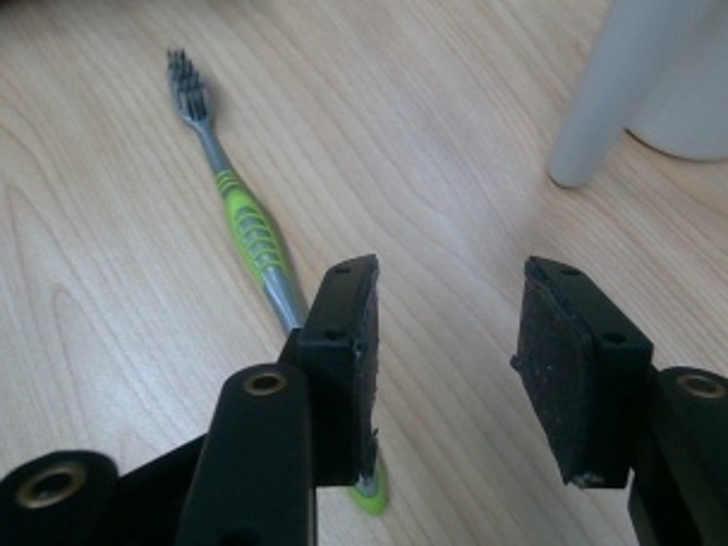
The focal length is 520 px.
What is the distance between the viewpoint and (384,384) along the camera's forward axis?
0.566 feet

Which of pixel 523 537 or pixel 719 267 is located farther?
pixel 719 267

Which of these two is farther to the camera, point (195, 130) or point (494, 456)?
point (195, 130)

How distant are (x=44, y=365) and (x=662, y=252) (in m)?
0.219

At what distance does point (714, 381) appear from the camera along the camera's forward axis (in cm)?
6.7

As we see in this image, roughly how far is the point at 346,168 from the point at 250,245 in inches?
1.94

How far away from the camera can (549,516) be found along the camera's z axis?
0.155 metres

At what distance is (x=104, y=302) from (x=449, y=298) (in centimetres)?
12.1

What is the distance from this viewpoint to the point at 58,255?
0.642 feet

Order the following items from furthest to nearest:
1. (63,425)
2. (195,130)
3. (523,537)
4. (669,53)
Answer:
(195,130)
(63,425)
(523,537)
(669,53)

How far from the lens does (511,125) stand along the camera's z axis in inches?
8.04

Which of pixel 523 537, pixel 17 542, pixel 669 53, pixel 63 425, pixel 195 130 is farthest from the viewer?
pixel 195 130

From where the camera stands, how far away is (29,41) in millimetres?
232

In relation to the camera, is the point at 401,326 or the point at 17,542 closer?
the point at 17,542

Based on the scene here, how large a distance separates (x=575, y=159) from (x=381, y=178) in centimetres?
7.0

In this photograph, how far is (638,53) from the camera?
0.132 m

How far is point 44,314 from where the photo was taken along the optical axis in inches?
7.40

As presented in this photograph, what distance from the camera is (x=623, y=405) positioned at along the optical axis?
0.237ft

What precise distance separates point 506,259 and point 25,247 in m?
0.175

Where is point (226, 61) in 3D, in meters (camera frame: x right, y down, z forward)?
(-0.057, -0.089, 0.223)

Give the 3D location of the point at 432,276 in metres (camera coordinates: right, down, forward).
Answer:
(0.025, 0.001, 0.184)

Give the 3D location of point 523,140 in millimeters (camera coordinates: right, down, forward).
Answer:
(63, -52, 201)

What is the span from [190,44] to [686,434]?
0.234 m
